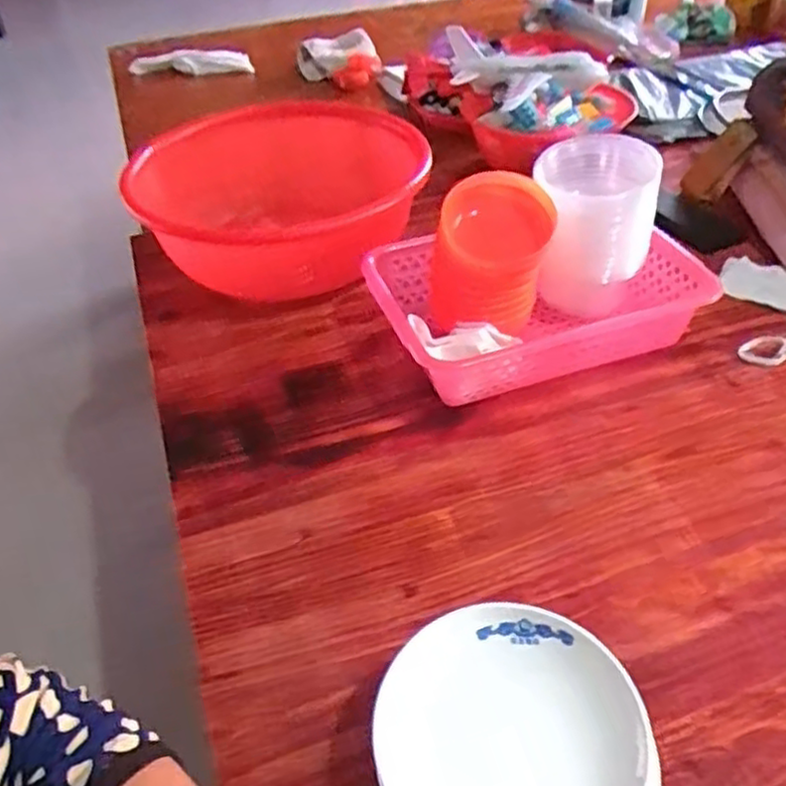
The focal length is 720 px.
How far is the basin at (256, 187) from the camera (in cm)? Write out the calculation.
Endpoints: (125, 208), (431, 147)
Actual size ≈ 38.7 cm
Size in the image = √((431 − 125)² + (208 − 147)²) = 312 px
Distance = focal length × actual size ÷ size in the image = 720 × 38.7 ÷ 312 = 89.3 cm
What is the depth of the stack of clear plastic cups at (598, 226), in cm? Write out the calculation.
Endpoints: (594, 134), (594, 318)
Actual size ≈ 18.8 cm
Size in the image = 318 − 134 = 184 px
Distance = focal length × actual size ÷ size in the image = 720 × 18.8 ÷ 184 = 73.6 cm
